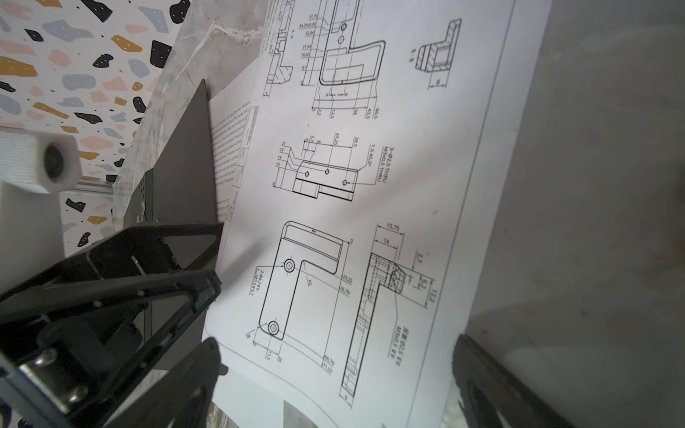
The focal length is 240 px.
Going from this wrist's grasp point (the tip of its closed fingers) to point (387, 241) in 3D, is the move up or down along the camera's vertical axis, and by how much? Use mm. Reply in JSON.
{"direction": "up", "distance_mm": 37}

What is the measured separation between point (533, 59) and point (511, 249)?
0.065m

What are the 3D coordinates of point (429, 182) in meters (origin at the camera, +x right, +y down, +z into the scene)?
(0.041, -0.012, 0.107)

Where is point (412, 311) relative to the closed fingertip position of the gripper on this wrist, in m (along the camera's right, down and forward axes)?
(0.035, -0.008, 0.014)

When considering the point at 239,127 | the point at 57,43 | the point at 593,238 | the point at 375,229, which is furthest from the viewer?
the point at 57,43

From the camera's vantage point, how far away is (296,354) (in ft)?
0.507

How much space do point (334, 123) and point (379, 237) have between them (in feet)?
0.235

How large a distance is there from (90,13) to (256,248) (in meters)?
0.505

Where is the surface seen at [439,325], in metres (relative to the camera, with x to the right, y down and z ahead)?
(0.042, 0.045, 0.100)

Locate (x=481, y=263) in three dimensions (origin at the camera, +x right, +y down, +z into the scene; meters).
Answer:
(0.055, 0.019, 0.092)

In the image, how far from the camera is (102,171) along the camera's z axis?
707 millimetres

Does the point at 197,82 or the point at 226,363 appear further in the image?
the point at 197,82

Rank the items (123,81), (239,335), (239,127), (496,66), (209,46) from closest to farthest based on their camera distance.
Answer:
(496,66)
(239,335)
(239,127)
(209,46)
(123,81)

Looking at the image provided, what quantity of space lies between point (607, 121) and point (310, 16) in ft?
0.573

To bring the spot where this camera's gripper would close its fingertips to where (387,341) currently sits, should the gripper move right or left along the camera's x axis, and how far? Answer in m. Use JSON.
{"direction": "right", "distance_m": 0.025}

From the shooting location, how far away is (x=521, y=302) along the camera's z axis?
0.274 feet

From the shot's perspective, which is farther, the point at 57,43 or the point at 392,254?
the point at 57,43

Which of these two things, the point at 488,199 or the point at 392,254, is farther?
the point at 392,254

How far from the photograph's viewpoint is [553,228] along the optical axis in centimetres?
8.0

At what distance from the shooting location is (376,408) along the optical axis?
0.381ft

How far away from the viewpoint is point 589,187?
0.075 m

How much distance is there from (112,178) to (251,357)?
0.873 m

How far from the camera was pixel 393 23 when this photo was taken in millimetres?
125

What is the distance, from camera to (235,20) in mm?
254

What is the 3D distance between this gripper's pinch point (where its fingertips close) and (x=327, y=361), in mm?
53

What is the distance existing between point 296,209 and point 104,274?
13.0cm

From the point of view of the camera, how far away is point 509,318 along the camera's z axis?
0.085 meters
